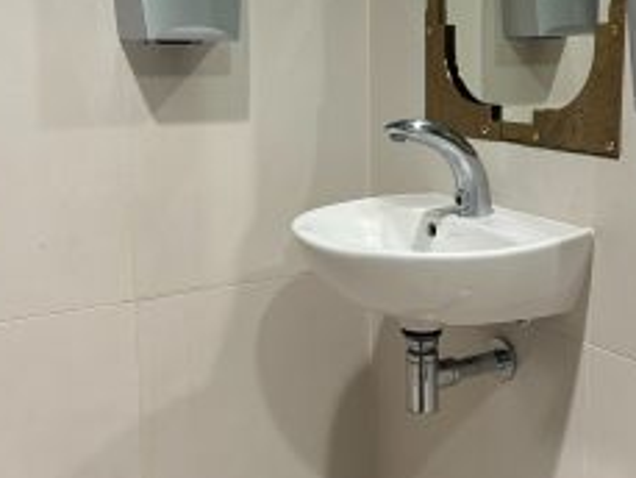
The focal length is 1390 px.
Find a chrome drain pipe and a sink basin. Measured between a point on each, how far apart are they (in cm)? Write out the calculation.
Chrome drain pipe: pixel (448, 368), depth ≈ 187.3 cm
Sink basin: pixel (445, 259), depth ≈ 162.7 cm
Gap across the image ≈ 15.6 cm
Depth gap = 187.3 - 162.7 = 24.6 cm
Distance = √(gap across the image² + depth gap²) = √(15.6² + 24.6²) = 29.1 cm
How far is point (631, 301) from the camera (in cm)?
170.9
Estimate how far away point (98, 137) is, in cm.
190.8
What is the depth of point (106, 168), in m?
1.92
